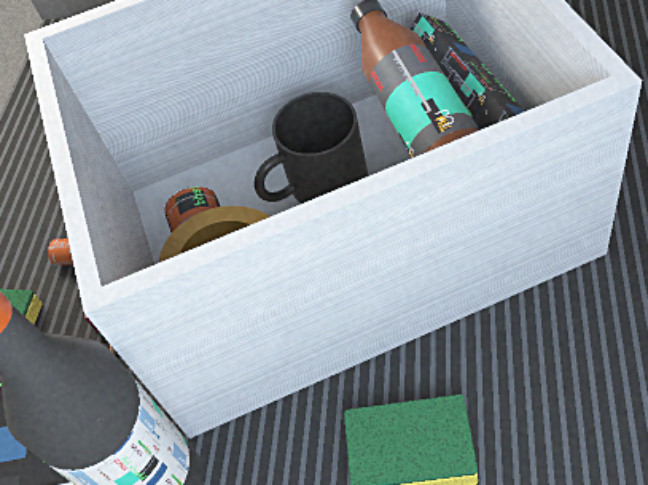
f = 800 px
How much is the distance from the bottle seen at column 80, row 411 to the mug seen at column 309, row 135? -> That's roughly 0.406 m.
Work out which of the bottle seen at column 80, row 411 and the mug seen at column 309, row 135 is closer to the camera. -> The bottle, it seems.
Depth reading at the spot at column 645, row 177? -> 0.752 m.
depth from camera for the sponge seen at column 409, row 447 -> It's roughly 0.618 m from the lens.
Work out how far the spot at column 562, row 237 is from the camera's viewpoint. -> 0.661 m or so.
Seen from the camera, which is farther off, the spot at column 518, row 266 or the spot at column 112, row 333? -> The spot at column 518, row 266.
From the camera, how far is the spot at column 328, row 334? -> That's 0.640 m.
